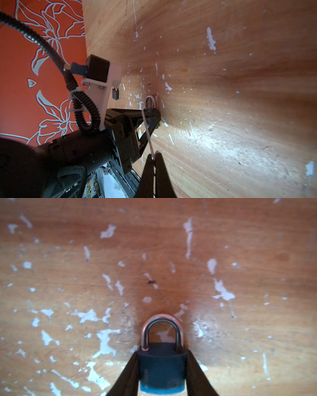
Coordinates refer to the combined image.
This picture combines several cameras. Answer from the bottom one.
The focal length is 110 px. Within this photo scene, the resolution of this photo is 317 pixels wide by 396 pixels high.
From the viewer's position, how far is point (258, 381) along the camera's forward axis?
0.102 metres

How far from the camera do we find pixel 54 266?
0.262 feet

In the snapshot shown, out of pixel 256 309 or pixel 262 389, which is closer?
pixel 256 309

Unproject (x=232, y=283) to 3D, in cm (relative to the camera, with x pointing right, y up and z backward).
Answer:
(5.2, 0.7, -8.0)

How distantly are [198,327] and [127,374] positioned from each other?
0.194 feet

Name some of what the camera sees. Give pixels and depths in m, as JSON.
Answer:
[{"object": "wooden table", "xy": [240, 275], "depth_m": 0.078}]

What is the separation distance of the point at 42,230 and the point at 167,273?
0.088 metres

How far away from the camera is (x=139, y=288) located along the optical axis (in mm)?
83

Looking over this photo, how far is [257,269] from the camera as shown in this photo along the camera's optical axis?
77 millimetres

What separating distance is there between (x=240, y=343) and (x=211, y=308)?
40 millimetres

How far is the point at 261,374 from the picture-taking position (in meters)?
0.100

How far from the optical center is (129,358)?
99 millimetres

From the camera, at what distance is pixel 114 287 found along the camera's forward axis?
0.083m

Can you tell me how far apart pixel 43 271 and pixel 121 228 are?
0.213 feet

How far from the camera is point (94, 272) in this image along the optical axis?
0.264 feet

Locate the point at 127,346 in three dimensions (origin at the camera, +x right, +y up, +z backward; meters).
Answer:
(-0.029, -0.043, -0.096)

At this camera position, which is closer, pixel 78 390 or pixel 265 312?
pixel 265 312
